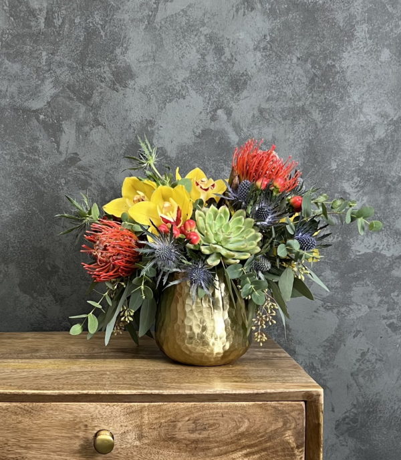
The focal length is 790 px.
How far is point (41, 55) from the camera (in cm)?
138.8
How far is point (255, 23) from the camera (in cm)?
140.3
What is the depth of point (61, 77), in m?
1.392
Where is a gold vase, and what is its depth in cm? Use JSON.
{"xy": [202, 325], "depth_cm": 110.5}
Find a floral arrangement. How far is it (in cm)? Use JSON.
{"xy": [207, 239], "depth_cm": 108.0}
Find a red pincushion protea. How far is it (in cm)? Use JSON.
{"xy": [264, 166], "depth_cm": 109.8}
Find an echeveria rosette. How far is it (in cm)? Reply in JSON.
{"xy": [226, 235], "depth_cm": 108.2}
